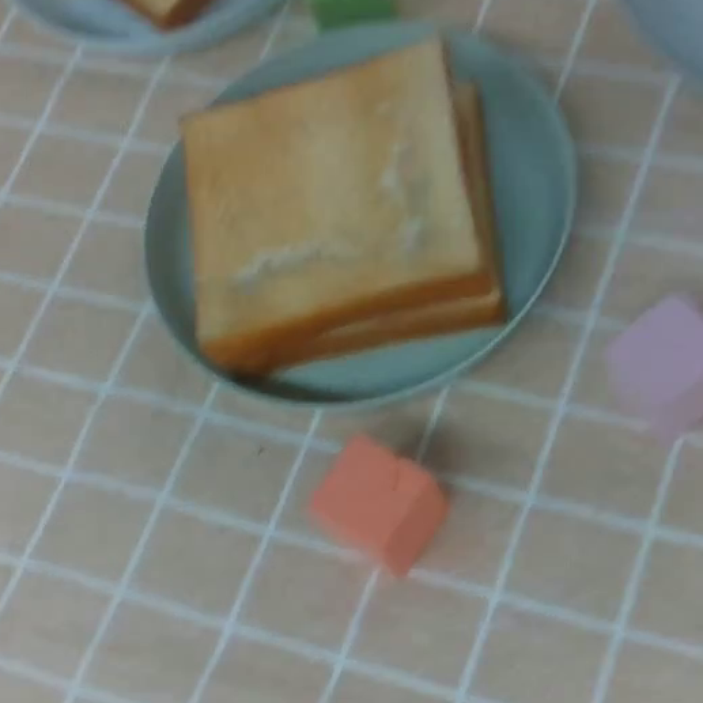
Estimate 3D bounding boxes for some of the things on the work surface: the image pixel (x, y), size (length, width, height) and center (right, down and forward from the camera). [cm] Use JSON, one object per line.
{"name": "orange cube", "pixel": [377, 502], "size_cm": [3.8, 3.7, 3.4], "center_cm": [1.1, 6.1, 46.1]}

